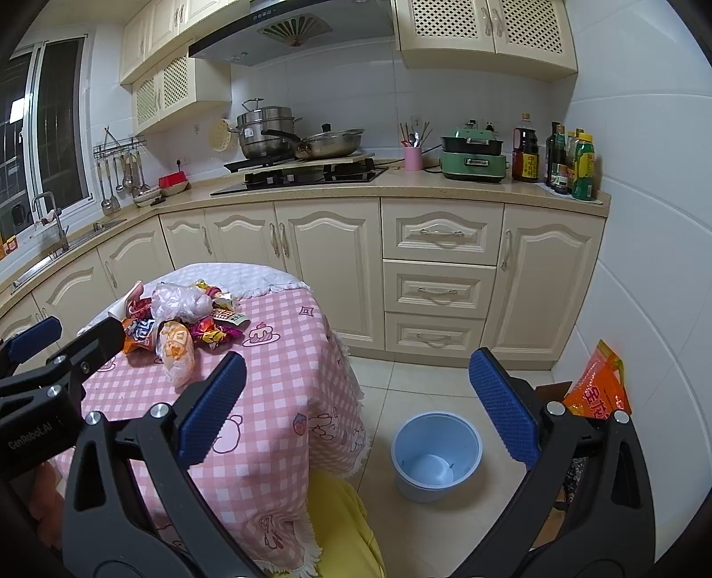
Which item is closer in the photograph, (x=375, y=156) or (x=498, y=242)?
(x=498, y=242)

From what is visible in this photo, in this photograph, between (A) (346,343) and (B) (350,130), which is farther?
(A) (346,343)

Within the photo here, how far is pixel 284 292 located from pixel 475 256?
2.186 feet

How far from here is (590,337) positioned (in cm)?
72.1

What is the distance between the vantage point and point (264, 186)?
1.06 meters

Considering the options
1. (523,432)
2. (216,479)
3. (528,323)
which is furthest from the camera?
(528,323)

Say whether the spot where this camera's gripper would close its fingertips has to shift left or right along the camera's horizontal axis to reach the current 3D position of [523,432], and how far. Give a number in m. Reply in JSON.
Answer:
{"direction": "right", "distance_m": 0.050}

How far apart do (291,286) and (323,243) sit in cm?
54.1

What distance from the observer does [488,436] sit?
0.81m

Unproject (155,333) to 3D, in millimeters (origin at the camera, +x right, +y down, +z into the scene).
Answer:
(-297, 88, 317)

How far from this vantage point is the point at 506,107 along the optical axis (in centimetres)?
101.6

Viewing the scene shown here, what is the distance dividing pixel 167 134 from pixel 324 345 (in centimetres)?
223.9

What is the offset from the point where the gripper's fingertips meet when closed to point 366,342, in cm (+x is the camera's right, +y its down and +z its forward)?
(3.7, 26.4, 105.9)

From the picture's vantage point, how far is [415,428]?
702 millimetres

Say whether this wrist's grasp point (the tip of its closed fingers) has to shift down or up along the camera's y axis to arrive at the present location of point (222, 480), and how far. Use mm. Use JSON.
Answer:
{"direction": "down", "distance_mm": 151}

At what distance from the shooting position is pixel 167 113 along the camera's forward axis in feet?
3.80

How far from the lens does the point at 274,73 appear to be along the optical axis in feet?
3.99

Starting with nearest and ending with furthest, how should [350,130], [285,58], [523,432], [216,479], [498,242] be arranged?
[523,432], [216,479], [498,242], [350,130], [285,58]

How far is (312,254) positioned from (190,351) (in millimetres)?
768

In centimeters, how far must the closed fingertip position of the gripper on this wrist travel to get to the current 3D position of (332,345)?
26.9

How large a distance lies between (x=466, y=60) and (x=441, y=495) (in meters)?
1.59

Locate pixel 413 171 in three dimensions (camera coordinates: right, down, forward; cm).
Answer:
(24.3, -45.6, 114.8)

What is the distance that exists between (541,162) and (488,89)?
18.06 inches

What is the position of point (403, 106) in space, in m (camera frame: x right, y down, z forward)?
(0.222, -0.825, 1.167)

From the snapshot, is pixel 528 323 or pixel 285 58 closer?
pixel 528 323

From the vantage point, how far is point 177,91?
3.521 feet

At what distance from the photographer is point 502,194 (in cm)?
74.3
